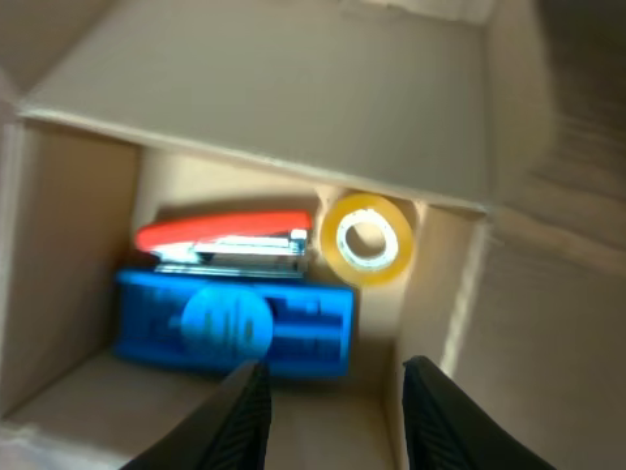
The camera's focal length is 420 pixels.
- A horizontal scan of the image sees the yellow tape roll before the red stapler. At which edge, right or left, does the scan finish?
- left
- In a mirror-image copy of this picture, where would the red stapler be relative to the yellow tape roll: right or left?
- right
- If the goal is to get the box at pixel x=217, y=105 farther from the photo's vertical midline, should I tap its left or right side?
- right
